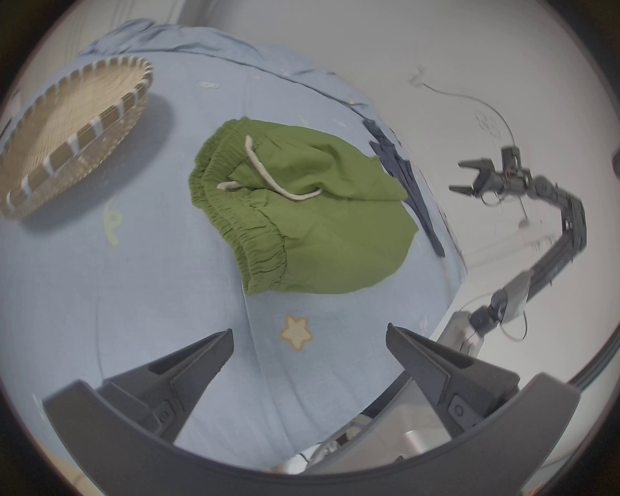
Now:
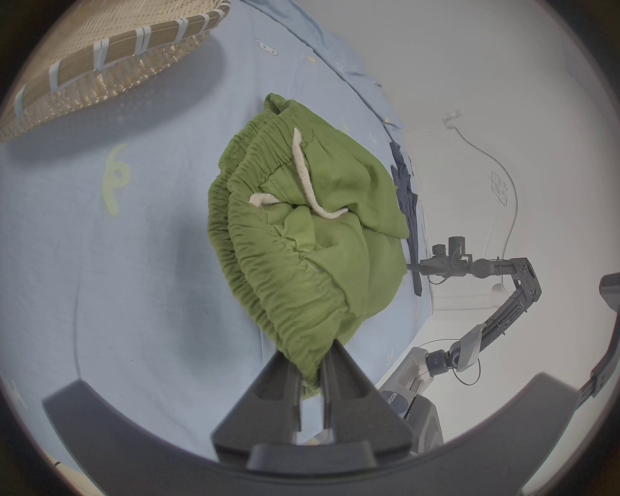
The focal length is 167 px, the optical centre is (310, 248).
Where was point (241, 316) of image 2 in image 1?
[229, 301]
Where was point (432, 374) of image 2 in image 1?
[481, 334]
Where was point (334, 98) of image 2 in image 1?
[285, 102]
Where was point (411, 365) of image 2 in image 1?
[456, 331]
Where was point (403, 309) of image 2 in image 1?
[427, 274]
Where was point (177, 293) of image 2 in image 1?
[172, 288]
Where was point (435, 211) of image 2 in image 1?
[434, 170]
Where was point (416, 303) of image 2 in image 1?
[442, 264]
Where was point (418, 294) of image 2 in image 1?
[441, 254]
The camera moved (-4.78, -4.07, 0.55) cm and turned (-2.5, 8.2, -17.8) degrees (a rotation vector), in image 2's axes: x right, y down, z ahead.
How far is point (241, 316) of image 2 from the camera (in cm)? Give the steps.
Match in image 1: (229, 301)
Lens distortion: too large to triangulate
Depth by eye ~ 12.4 cm
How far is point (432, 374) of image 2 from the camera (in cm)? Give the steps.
Match in image 1: (481, 334)
Lens distortion: too large to triangulate
Depth by eye ~ 37.9 cm
